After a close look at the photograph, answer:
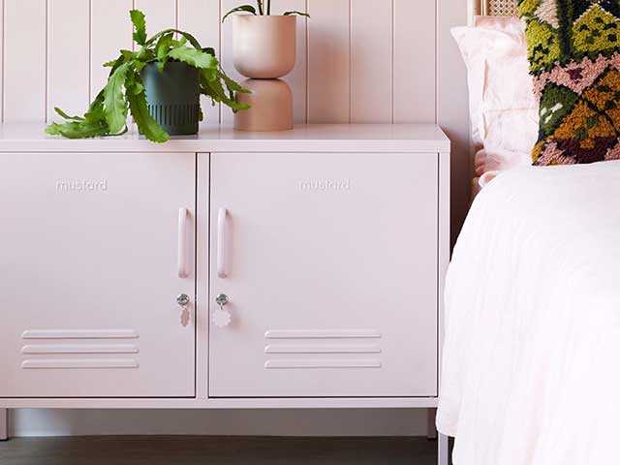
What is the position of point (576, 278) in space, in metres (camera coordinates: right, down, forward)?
(0.31, 0.05, 1.19)

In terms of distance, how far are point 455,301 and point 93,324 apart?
2.46 feet

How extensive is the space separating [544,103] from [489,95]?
244 millimetres

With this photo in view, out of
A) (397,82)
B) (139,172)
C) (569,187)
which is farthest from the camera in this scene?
(397,82)

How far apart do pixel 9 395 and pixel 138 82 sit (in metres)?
0.70

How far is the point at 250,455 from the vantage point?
2426 millimetres

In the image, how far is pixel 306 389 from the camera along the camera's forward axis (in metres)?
2.12

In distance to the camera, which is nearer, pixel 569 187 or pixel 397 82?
pixel 569 187

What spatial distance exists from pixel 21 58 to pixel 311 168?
2.85 ft

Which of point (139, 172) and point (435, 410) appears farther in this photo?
point (435, 410)

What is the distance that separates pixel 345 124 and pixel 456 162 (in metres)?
0.29

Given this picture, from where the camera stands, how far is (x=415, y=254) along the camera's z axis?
2.10 m

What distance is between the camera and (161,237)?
209 cm

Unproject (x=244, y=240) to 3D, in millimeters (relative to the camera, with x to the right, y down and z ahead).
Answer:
(-134, 17, 2098)

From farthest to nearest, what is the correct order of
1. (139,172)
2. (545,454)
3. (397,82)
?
1. (397,82)
2. (139,172)
3. (545,454)

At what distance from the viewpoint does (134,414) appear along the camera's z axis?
255 centimetres

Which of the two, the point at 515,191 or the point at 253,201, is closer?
the point at 515,191

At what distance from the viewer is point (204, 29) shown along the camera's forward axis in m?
2.49

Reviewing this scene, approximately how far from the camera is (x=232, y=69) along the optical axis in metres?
2.50

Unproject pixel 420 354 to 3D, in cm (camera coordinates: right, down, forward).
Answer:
(23, 25, 212)

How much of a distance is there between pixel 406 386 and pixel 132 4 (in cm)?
113

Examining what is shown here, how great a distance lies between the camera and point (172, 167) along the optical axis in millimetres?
2070

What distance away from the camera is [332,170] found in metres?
2.08
